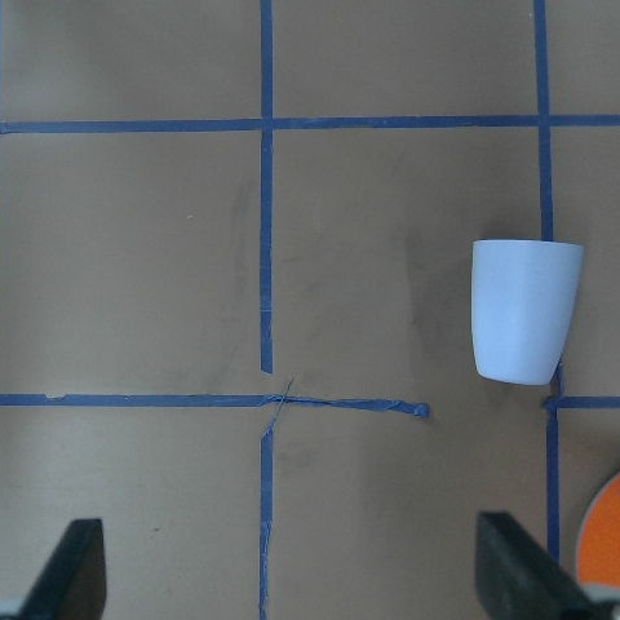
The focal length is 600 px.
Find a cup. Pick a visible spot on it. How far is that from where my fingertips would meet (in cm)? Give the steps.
Where the fingertips would meet: at (286, 528), depth: about 16.0 cm
Cup: at (525, 280), depth: about 44.0 cm
Ahead = object depth - fingertip depth = 44.0 - 16.0 = 28.0 cm
Right of the fingertips: about 19.7 cm
Down from the fingertips: about -8.1 cm
Distance = sqrt(ahead^2 + right^2 + down^2) = sqrt(28.0^2 + 19.7^2 + (-8.1)^2) = 35.2 cm
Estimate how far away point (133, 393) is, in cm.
51.0
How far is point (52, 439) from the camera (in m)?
0.51
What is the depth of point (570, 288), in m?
0.44
